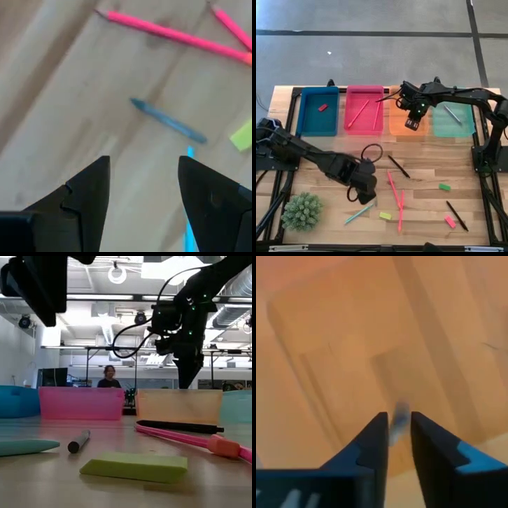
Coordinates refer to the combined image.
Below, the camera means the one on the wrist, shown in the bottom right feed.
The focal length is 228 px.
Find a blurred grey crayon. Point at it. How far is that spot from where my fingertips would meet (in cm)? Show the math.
Where the fingertips would meet: at (402, 421), depth ≈ 10.9 cm
Blurred grey crayon: at (398, 420), depth ≈ 17.9 cm
Forward = object depth - fingertip depth = 17.9 - 10.9 = 7.0 cm
Right of the fingertips ≈ 0.3 cm
Down from the fingertips ≈ 1.2 cm
Straight-line distance = √(forward² + right² + down²) = √(7.0² + 0.3² + 1.2²) = 7.1 cm
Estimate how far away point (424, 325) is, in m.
0.17
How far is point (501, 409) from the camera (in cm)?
17.7
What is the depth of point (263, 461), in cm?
18.4
